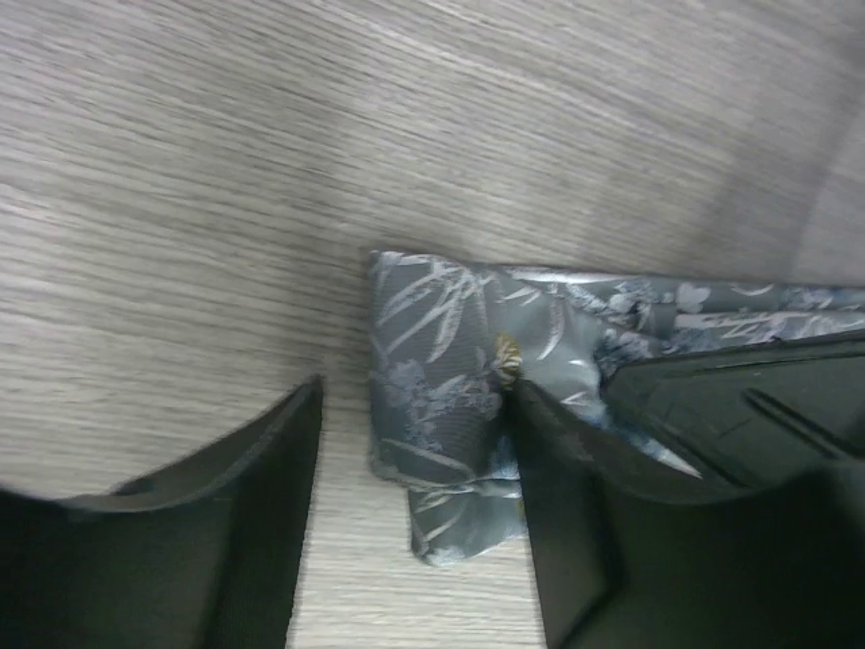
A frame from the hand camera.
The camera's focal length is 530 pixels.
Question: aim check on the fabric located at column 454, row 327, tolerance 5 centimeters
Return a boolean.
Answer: true

